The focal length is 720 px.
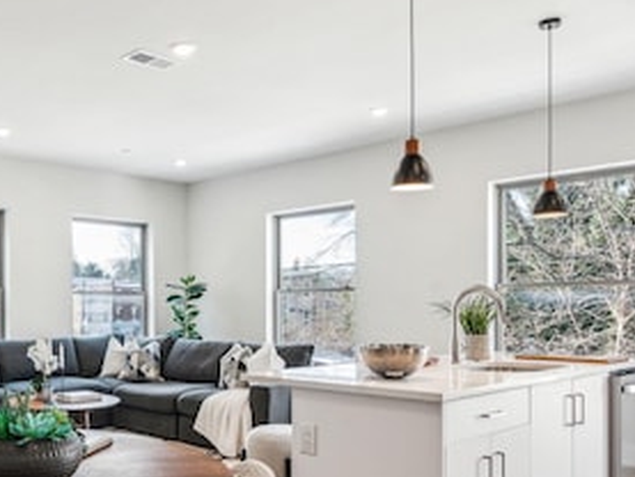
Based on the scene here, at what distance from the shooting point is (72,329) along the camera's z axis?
6.93 meters

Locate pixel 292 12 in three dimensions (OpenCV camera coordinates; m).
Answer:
(-0.16, -1.10, 3.77)

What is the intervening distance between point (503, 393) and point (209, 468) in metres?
1.35

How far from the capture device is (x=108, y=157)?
6779 millimetres

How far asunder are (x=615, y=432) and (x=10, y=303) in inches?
200

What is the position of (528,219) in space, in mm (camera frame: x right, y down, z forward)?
(1553, -114, 6063)

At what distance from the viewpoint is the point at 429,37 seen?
4249mm

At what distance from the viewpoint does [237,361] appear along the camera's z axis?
5.63m

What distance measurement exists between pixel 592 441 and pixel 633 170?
104 inches

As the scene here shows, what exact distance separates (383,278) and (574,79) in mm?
2193

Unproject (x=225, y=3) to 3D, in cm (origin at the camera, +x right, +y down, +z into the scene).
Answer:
(-46, -111, 359)

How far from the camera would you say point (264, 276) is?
7550 millimetres

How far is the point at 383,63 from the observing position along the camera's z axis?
4615 mm

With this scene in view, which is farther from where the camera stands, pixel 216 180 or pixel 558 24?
pixel 216 180

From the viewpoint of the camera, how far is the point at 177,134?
6.06 meters

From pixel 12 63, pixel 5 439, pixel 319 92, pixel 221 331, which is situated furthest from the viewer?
pixel 221 331

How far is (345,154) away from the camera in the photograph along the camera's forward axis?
7012 millimetres

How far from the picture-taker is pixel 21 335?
6.48 metres

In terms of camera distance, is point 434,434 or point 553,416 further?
point 553,416

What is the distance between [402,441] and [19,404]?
1.36 m

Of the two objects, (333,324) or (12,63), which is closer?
(12,63)

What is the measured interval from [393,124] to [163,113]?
1880 millimetres

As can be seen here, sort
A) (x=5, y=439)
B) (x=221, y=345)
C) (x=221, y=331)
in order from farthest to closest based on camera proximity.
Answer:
(x=221, y=331) > (x=221, y=345) > (x=5, y=439)
